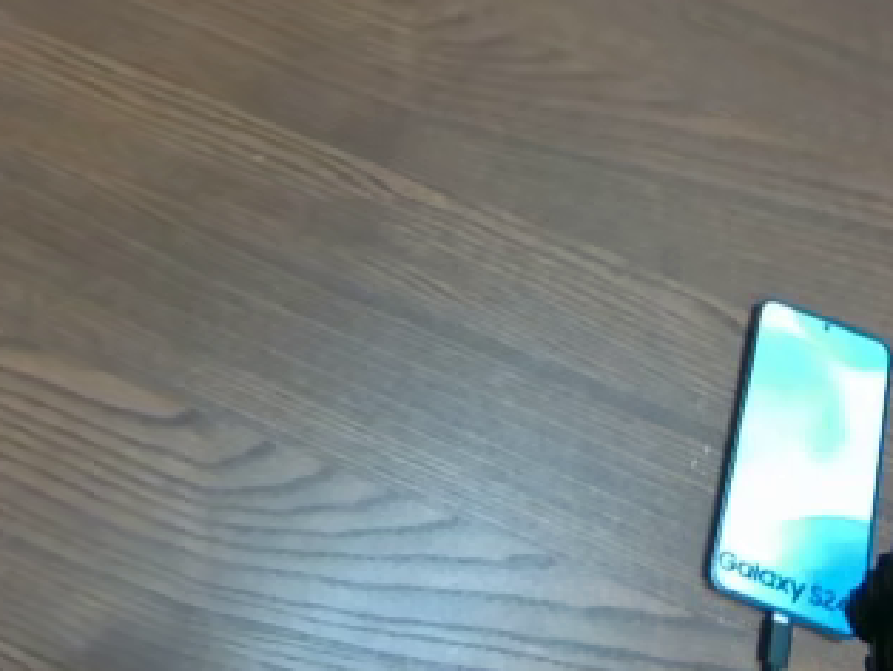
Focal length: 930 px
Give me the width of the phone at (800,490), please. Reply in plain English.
To fit around the phone at (800,490), the fingers should spread 7.5cm.

